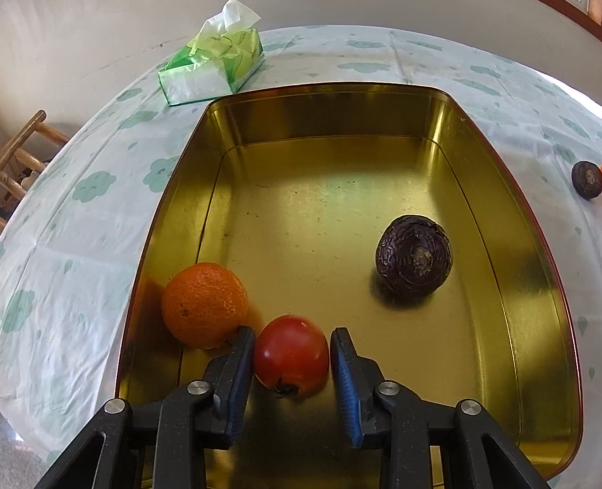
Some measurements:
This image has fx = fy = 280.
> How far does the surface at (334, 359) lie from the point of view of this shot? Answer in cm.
10.1 cm
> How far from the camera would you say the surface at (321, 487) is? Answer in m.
0.087 m
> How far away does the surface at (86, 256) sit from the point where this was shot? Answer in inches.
6.8 in
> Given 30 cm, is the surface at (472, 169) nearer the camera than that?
yes
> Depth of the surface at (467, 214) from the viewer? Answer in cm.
16.0 cm
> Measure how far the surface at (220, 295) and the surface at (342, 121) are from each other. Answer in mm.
157 mm
